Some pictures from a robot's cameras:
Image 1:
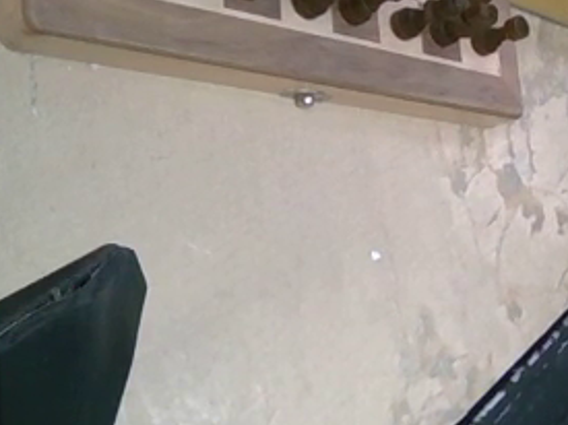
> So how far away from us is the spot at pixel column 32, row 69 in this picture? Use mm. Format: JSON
{"answer_mm": 356}
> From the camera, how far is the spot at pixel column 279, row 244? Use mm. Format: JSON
{"answer_mm": 413}
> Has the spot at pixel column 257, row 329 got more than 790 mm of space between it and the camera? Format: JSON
{"answer": false}
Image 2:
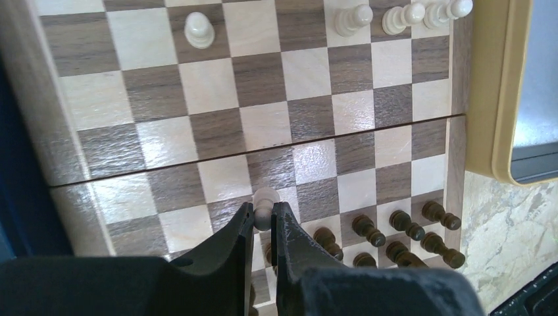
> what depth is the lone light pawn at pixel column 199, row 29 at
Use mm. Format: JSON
{"answer_mm": 136}
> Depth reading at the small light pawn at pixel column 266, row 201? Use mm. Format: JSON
{"answer_mm": 153}
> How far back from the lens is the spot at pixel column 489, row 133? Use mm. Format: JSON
{"answer_mm": 205}
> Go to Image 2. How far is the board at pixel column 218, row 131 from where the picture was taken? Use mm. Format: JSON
{"answer_mm": 176}
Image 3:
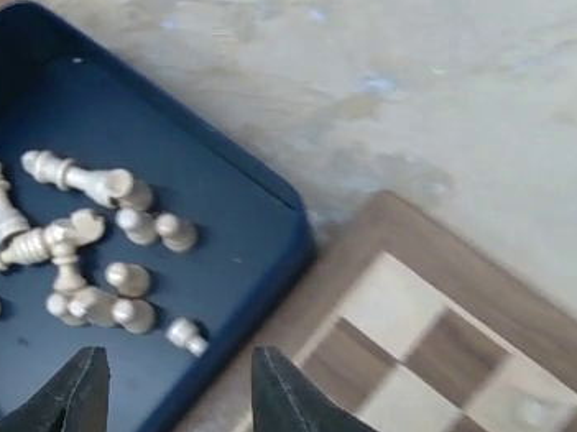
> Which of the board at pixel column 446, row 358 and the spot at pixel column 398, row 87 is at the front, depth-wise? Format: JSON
{"answer": "board at pixel column 446, row 358"}
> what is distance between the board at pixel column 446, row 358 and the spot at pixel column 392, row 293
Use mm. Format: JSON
{"answer_mm": 34}
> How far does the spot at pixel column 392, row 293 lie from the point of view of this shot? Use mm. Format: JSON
{"answer_mm": 305}
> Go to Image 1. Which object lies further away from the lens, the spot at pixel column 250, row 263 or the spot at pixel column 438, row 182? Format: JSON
{"answer": "spot at pixel column 438, row 182"}
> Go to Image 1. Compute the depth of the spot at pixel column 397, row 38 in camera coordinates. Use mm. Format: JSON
{"answer_mm": 449}
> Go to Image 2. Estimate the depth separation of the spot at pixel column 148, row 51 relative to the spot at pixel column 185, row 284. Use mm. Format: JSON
{"answer_mm": 114}
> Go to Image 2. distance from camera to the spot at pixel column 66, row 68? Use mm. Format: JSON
{"answer_mm": 149}
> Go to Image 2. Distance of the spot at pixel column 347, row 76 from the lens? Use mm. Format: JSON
{"answer_mm": 187}
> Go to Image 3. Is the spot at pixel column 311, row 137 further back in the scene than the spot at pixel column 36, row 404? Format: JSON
{"answer": true}
